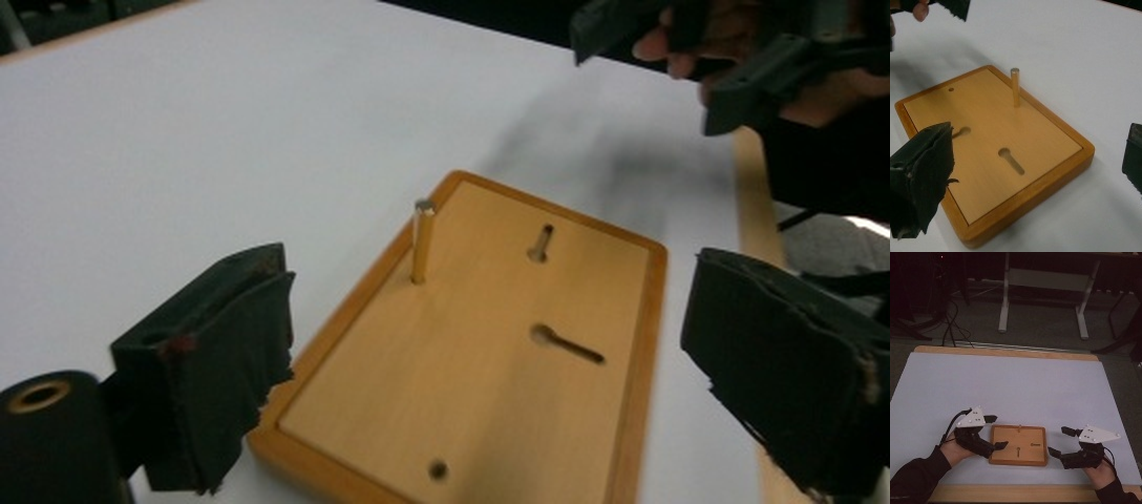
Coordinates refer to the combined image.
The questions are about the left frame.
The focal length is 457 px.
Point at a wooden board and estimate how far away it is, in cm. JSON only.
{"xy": [473, 347], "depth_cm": 17.4}
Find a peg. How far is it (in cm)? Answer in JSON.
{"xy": [421, 242], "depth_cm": 17.7}
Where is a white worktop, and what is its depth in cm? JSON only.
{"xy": [211, 135], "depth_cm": 28.8}
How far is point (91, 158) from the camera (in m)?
0.260
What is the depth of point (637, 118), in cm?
37.0
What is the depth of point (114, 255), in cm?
21.2
